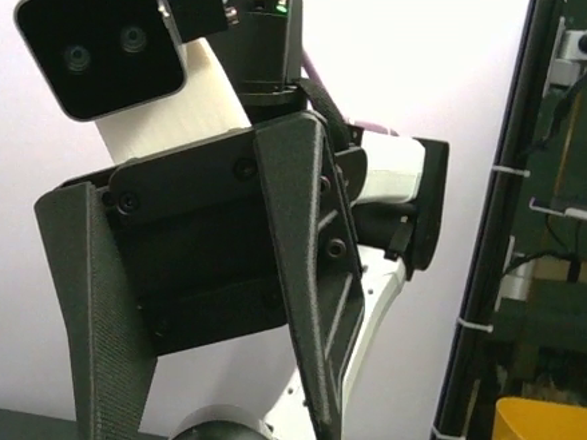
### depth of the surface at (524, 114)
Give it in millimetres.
775

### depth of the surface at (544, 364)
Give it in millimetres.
2721

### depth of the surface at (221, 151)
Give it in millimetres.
174

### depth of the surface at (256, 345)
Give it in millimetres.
799

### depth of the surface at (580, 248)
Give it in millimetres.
840

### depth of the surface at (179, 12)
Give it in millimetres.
178

